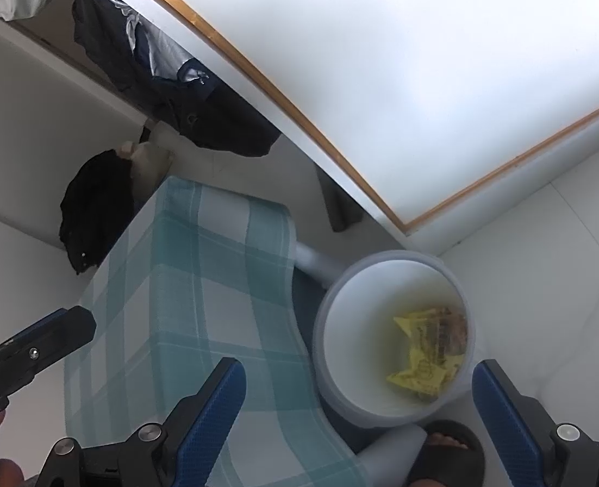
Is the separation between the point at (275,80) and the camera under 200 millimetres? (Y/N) N
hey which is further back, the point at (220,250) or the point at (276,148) the point at (276,148)
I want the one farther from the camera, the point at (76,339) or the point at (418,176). the point at (418,176)
